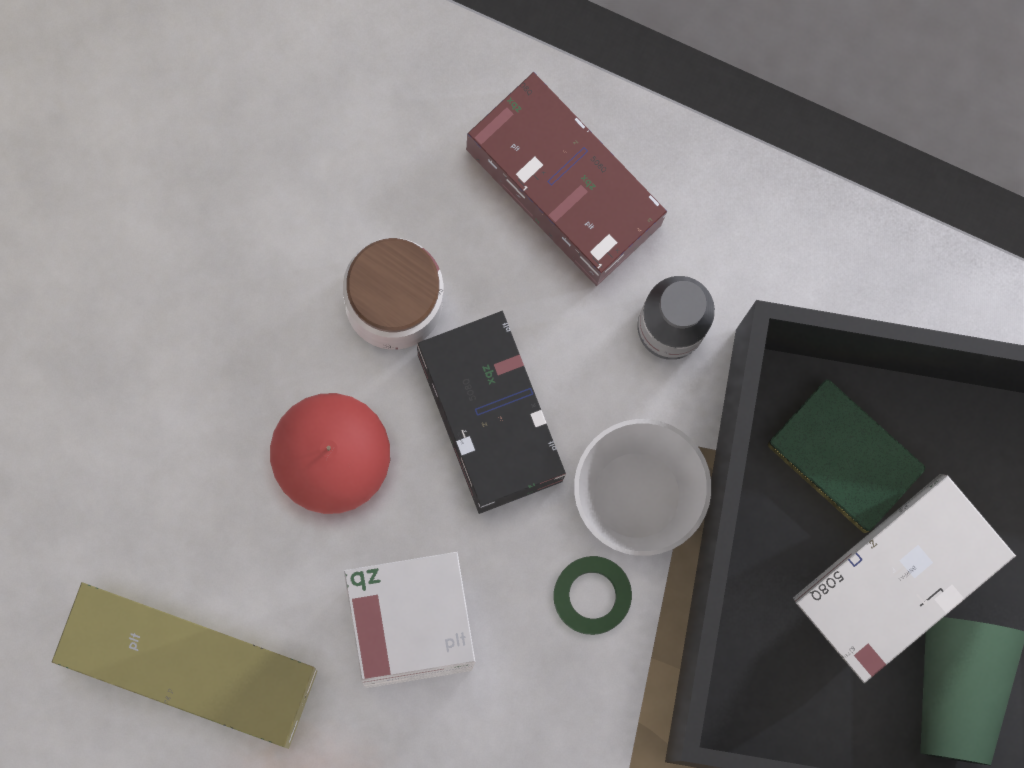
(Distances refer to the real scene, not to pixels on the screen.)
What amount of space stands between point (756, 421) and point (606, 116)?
23.5cm

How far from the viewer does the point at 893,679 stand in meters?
2.75

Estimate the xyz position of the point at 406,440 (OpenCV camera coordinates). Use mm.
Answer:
(-72, 39, 2759)

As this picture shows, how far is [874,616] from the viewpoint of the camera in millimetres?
2632

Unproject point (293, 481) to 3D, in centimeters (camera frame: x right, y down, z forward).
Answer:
(-14.6, 6.5, 269.1)

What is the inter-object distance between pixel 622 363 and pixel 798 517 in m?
0.16

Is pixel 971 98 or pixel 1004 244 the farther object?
pixel 1004 244

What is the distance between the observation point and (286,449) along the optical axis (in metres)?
2.69

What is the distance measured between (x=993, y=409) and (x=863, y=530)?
0.12 meters

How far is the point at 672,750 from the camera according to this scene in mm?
2677

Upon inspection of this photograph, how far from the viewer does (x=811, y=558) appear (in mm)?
2753

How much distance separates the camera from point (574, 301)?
277.1 cm

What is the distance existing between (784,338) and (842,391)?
0.305ft

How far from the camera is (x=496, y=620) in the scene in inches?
108.18

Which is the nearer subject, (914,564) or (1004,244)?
(914,564)

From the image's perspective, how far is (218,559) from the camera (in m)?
2.75

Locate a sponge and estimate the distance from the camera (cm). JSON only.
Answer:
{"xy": [846, 456], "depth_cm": 273.4}

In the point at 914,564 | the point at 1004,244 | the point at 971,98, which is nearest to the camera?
the point at 914,564
